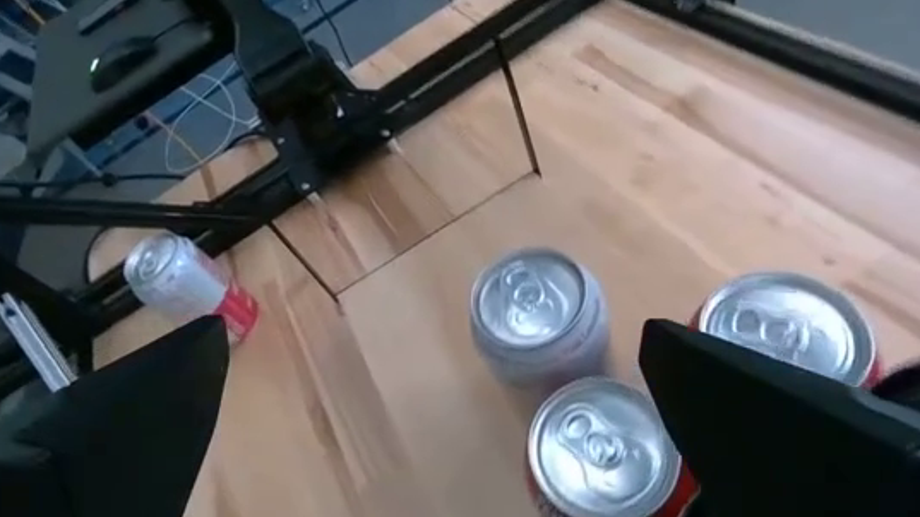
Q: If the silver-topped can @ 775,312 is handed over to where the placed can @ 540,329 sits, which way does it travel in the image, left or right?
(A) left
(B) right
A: (A)
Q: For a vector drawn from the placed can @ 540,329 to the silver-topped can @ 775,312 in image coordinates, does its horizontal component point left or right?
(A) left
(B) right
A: (B)
